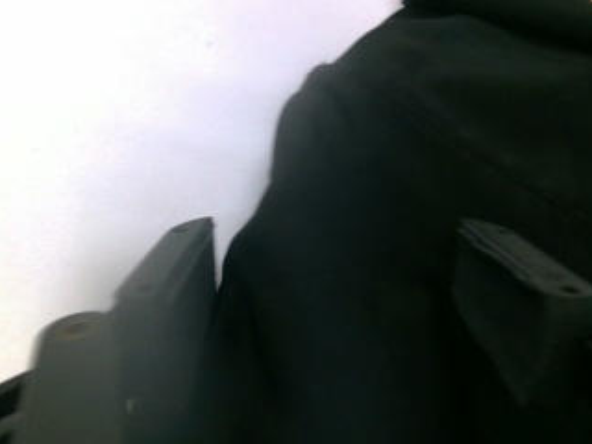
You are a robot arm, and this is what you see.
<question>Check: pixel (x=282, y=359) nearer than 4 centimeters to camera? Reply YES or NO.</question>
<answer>NO</answer>
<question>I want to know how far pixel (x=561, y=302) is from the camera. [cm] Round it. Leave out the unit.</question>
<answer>7</answer>
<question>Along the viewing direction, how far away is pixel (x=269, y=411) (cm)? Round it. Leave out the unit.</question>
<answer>9</answer>
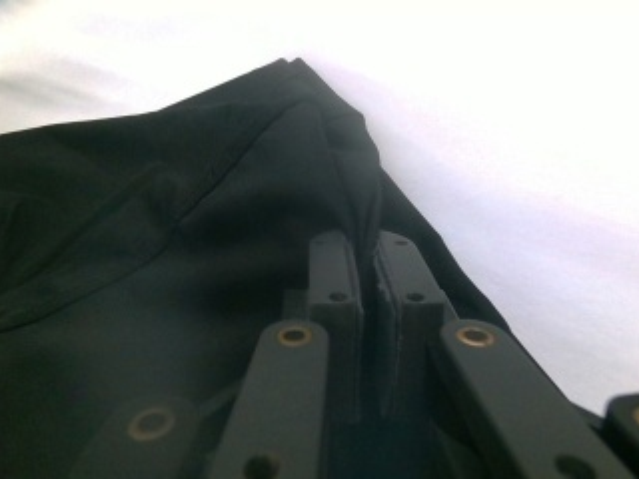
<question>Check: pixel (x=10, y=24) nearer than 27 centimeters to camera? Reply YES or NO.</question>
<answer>NO</answer>
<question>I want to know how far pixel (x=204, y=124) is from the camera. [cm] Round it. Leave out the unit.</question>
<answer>22</answer>
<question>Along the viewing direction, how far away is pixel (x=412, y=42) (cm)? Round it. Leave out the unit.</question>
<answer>26</answer>
